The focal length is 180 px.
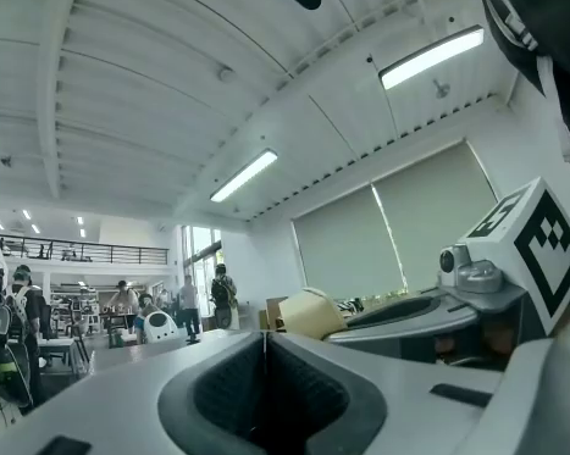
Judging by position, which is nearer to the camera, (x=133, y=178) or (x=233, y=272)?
(x=133, y=178)

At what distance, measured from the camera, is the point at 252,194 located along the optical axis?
3.628 metres

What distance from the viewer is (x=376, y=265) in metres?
3.254

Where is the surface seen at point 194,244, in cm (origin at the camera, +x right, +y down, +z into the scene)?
(-288.4, 52.3, 546.5)

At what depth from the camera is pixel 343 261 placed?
357.3cm

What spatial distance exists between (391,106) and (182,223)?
4.095 m

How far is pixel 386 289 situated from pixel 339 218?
1611mm

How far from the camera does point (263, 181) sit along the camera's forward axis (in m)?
3.276

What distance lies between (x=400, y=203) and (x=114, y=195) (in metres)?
4.997

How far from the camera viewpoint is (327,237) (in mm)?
3786

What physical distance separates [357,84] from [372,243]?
101.10 inches

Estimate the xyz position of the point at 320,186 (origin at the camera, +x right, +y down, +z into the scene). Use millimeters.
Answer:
(727, -852, 3763)

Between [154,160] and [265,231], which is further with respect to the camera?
[265,231]

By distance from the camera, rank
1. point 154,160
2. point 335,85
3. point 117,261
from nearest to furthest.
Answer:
point 335,85, point 154,160, point 117,261

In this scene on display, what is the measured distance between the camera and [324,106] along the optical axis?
2071 mm

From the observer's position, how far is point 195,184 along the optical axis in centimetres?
266.4

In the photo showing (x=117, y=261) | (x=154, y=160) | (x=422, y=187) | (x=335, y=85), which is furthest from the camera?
(x=117, y=261)

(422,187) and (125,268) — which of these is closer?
(422,187)

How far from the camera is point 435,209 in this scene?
2807mm

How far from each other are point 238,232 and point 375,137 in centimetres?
352.4

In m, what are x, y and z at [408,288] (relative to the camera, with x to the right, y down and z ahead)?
(2.218, 1.041, 2.915)

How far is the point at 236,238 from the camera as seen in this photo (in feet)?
16.165

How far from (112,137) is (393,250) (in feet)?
14.740
